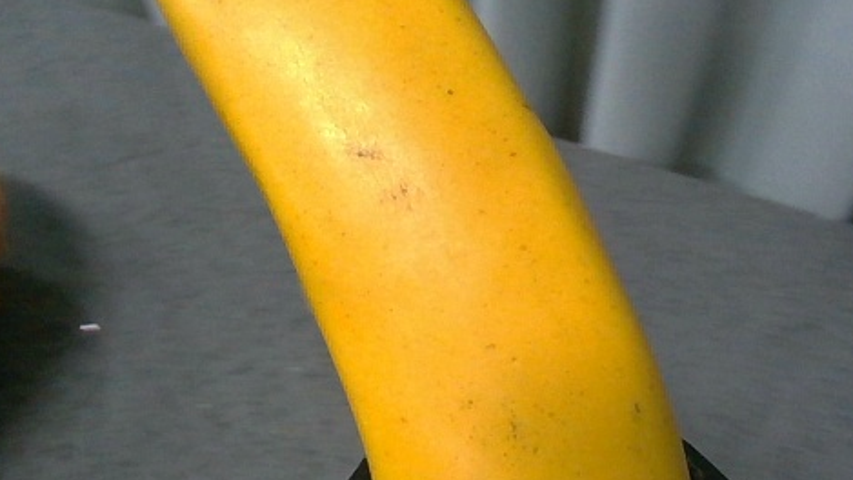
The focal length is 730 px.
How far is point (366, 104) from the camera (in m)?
0.077
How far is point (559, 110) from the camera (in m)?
0.456
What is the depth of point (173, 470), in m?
0.299
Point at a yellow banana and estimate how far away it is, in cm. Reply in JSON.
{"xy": [444, 290], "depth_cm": 7.3}
